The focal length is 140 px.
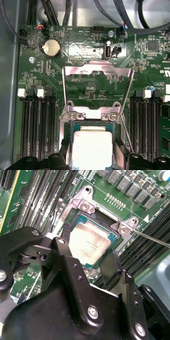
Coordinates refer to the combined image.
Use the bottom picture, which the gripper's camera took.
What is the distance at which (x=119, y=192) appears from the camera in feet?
0.428

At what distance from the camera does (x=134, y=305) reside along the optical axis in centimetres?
8.5

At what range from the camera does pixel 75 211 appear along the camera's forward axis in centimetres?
14.0

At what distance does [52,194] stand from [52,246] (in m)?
0.055

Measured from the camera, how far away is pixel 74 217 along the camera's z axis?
142 mm

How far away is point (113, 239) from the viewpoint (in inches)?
6.04

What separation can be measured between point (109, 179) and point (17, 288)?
0.619ft

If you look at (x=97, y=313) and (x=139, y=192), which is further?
(x=139, y=192)

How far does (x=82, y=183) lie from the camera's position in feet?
0.413

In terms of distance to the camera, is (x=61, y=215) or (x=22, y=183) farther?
(x=61, y=215)

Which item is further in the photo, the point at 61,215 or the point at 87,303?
the point at 61,215

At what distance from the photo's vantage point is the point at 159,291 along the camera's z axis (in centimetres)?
16.0

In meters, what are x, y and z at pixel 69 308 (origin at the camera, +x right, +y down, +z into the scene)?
(-0.007, 0.025, 0.066)

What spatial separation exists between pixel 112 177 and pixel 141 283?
0.133m

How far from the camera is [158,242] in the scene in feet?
0.378

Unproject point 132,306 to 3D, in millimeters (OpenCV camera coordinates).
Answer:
(27, 30, 83)

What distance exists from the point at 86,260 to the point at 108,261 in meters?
0.030
